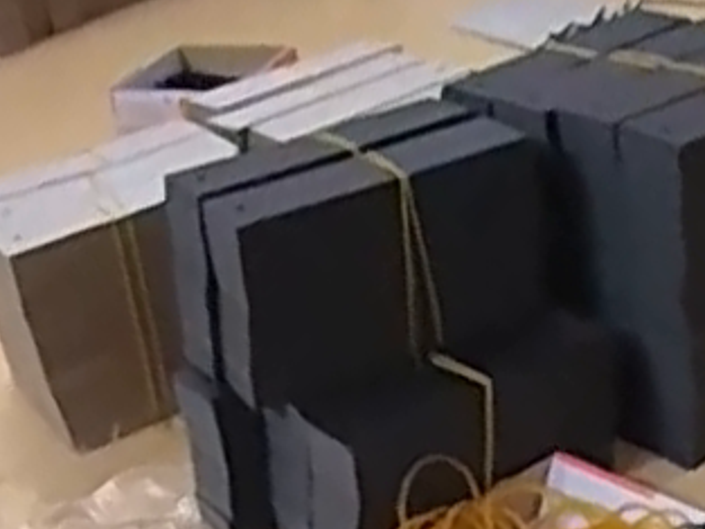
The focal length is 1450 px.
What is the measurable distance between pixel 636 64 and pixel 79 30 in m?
0.755

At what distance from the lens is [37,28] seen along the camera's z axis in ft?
4.133

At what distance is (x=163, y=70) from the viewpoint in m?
1.066

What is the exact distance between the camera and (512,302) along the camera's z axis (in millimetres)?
564

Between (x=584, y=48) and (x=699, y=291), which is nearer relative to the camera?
(x=699, y=291)

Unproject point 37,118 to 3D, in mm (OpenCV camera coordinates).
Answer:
(-251, -116, 1160)

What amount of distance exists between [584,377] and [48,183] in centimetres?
26.6

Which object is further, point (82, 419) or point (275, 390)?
point (82, 419)

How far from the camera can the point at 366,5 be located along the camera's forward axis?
1.343 m

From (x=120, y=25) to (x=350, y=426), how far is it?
31.75 inches

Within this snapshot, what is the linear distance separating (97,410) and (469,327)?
7.47 inches

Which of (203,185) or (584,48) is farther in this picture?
(584,48)

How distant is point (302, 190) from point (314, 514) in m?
0.125

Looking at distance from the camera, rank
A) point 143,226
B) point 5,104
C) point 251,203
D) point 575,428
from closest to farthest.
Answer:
point 251,203 < point 575,428 < point 143,226 < point 5,104

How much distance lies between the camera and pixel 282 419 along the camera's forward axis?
55.4 cm

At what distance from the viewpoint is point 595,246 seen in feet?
1.867

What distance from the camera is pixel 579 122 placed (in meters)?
0.563

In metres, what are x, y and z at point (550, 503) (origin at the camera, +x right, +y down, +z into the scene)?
(0.077, 0.093, 0.559)

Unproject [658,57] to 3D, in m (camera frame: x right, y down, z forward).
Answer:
(0.129, -0.087, 0.614)

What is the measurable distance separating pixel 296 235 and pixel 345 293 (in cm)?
3.2

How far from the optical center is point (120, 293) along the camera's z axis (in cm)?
64.0

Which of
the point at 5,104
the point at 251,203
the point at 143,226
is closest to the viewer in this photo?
the point at 251,203

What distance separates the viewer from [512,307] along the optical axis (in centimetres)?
56.5
